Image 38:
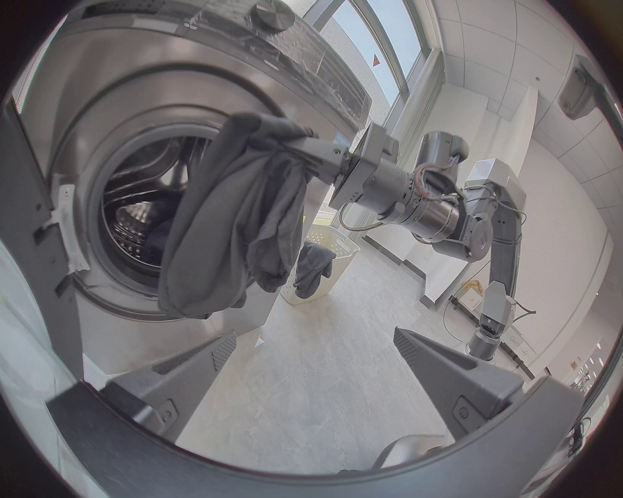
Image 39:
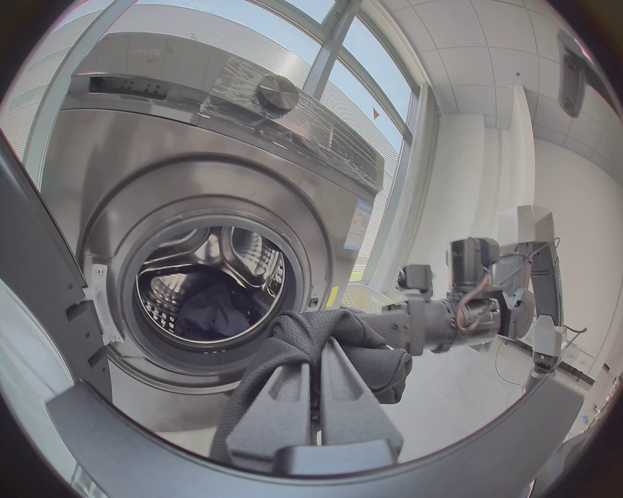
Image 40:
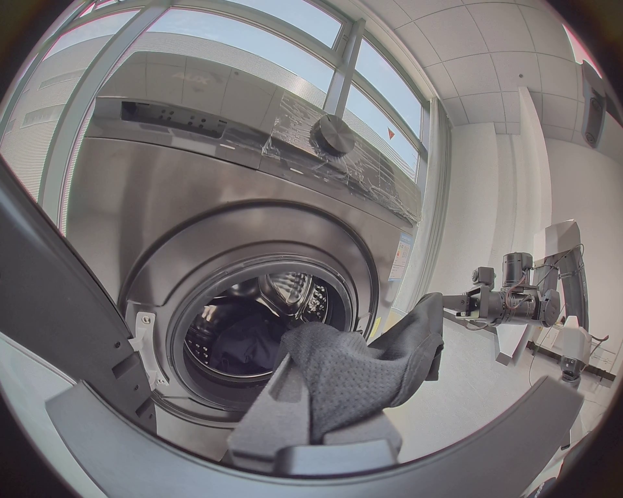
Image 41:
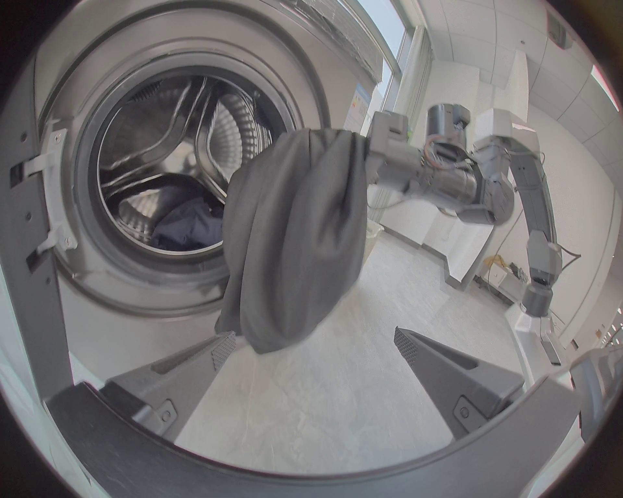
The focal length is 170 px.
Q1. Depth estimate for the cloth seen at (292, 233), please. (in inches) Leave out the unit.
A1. 5.9

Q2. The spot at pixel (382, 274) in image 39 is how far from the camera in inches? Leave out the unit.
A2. 71.2

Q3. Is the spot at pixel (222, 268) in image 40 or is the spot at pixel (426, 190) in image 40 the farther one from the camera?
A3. spot at pixel (426, 190) in image 40

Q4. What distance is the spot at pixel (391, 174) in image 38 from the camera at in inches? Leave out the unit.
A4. 5.6

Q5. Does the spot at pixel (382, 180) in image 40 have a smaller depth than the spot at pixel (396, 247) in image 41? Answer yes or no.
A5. Yes

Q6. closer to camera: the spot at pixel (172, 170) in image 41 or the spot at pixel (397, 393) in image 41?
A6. spot at pixel (172, 170) in image 41

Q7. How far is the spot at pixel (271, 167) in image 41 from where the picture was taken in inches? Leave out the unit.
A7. 6.2

